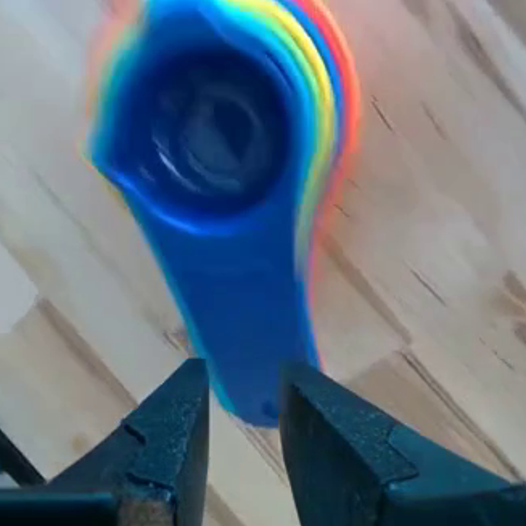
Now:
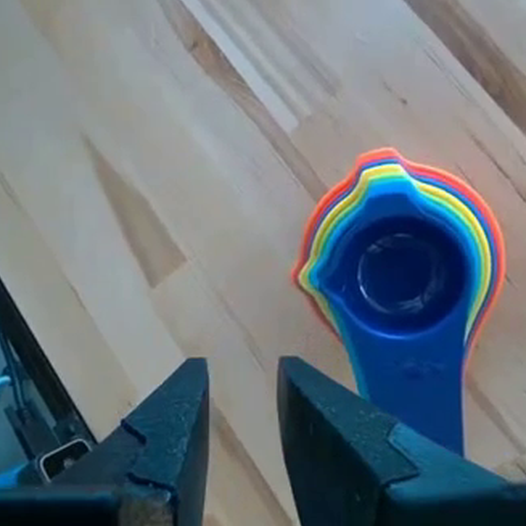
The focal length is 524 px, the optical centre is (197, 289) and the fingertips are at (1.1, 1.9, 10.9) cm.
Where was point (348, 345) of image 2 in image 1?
[152, 244]
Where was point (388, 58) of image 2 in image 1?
out of view
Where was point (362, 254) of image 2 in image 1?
[157, 110]
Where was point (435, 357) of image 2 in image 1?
[261, 251]
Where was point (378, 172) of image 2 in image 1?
out of view
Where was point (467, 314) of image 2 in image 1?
[298, 186]
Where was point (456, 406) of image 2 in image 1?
[293, 314]
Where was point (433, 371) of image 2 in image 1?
[262, 269]
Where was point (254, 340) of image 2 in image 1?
[90, 231]
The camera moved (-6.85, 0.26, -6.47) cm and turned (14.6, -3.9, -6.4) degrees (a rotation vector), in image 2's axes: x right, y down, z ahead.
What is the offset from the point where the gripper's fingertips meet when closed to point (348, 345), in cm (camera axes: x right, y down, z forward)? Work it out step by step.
Match in image 1: (152, 244)
Lens distortion: small
Without the rotation = (152, 244) rotated by (-14.6, 3.9, 6.4) degrees = (185, 375)
Shift in x = 185 - 348 = -163 px
Pixels from centre = 185 - 197 = -12 px
Depth = (focal length · move right - pixels from centre · move ahead) / shift = (524 · (-6.85) - (-12) · (-6.47)) / (-163) = (-3589.4 - 77.64) / (-163) = -3667.04 / (-163) = 22.5 cm
Right of the camera = (x - centre x) · depth / focal length = (348 - 197) · 22.5 / 524 = 6.5 cm
Down from the camera = (y - centre y) · depth / focal length = (345 - 289) · 22.5 / 524 = 2.4 cm
From the fingertips = (right, down, depth) - fingertips = (6.5, 2.4, 22.5) - (1.1, 1.9, 10.9) = (5.4, 0.5, 11.6) cm
If I closed now, would that point be between the fingertips? no
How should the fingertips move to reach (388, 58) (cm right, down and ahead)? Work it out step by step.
Match in image 1: out of view, so can't triangulate
Depth by eye ≈ 27.5 cm
Right of the camera = (x - centre x) · depth / focal length = (388 - 197) · 27.5 / 524 = 10.0 cm
Down from the camera = (y - centre y) · depth / focal length = (58 - 289) · 27.5 / 524 = -12.1 cm
From the fingertips = (right, down, depth) - fingertips = (10.0, -12.1, 27.5) - (1.1, 1.9, 10.9) = (8.9, -14.0, 16.6) cm
If I closed now, would that point be between the fingertips? no
